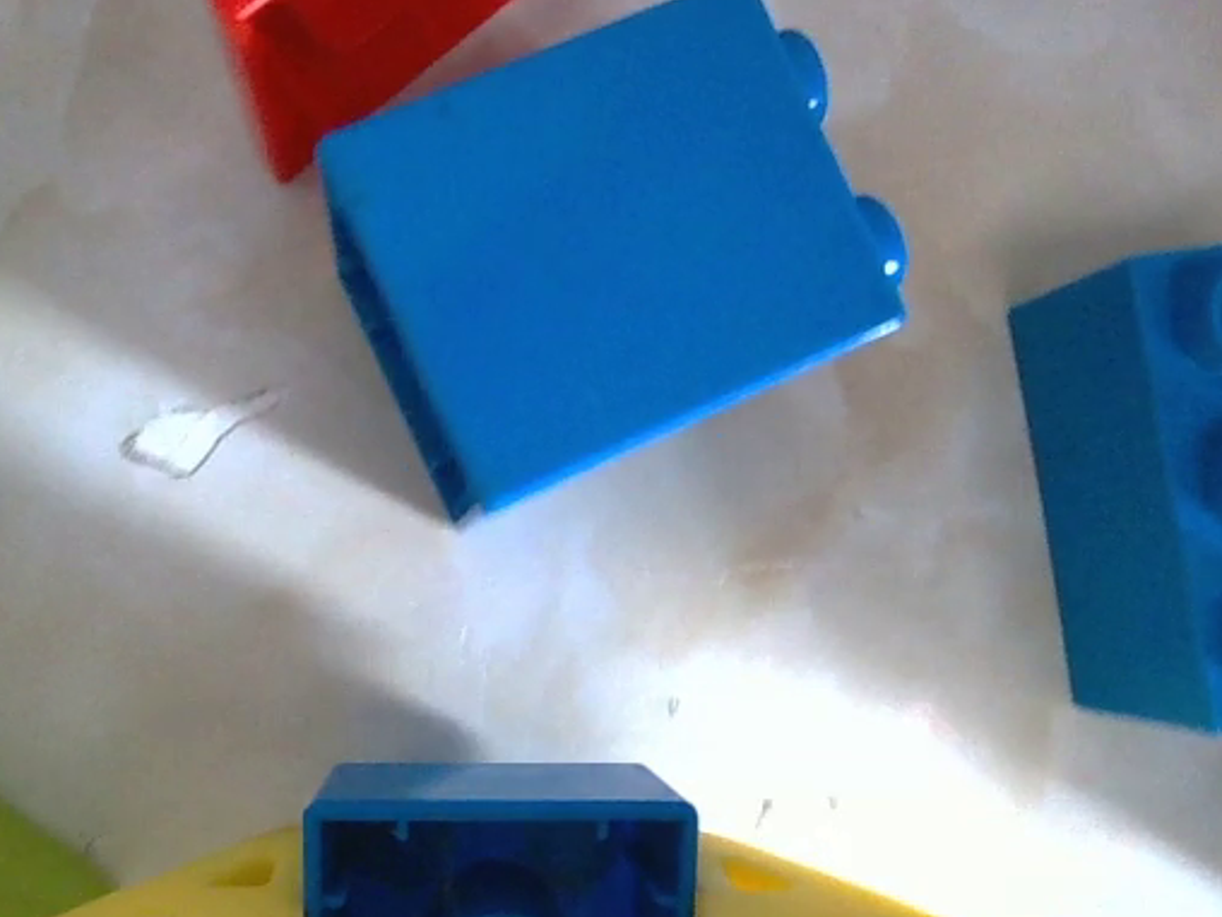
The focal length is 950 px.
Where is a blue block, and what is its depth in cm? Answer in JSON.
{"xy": [604, 239], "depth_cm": 7.3}
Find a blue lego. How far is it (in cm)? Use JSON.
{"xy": [1143, 359], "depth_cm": 9.3}
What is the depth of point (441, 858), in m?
0.08
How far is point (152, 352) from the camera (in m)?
0.10
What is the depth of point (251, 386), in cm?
10.2
